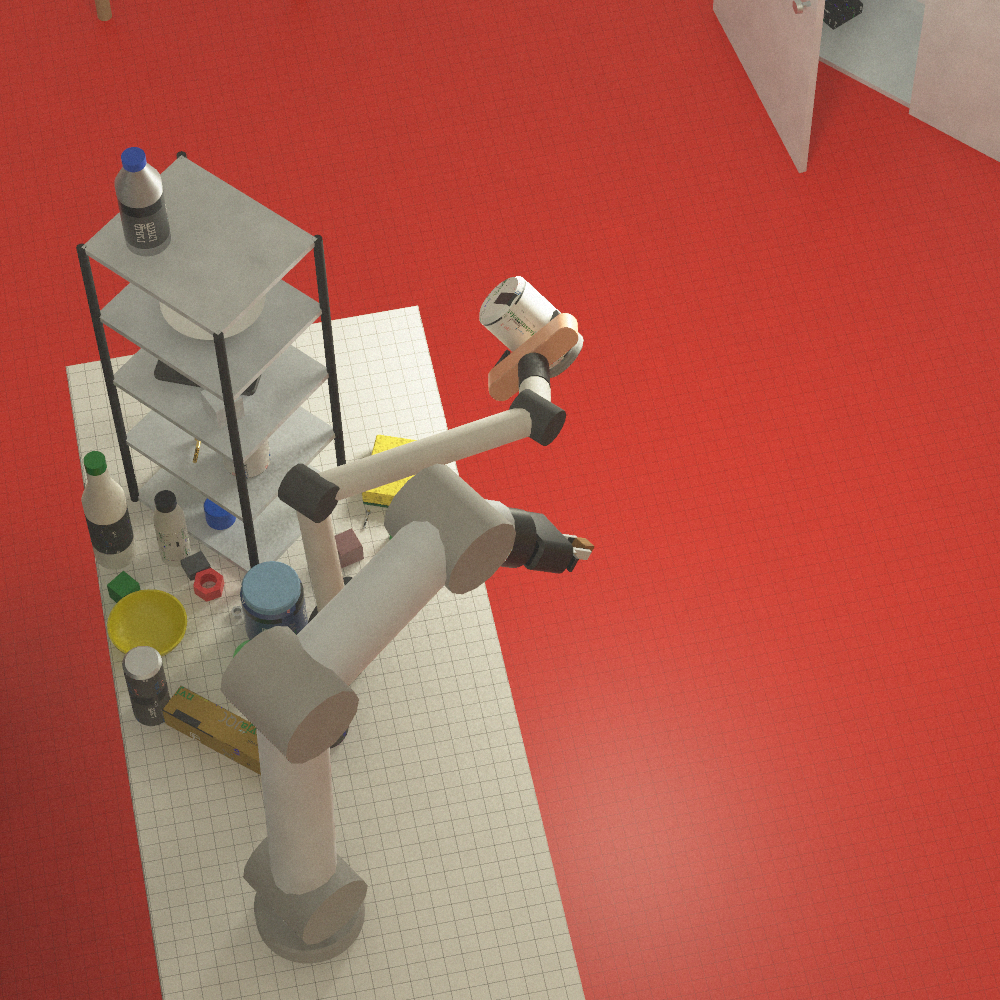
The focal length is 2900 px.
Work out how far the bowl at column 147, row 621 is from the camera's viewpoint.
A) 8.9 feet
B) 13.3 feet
B)
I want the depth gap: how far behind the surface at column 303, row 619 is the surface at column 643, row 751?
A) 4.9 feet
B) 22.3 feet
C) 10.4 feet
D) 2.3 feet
D)
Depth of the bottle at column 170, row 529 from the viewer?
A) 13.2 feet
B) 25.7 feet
A)
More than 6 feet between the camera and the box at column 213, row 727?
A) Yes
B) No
A)
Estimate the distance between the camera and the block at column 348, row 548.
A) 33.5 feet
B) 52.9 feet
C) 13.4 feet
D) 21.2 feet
C)
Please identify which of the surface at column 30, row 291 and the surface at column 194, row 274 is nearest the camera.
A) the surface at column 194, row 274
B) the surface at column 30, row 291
A)
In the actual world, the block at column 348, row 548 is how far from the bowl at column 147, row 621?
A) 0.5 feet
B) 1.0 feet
B)
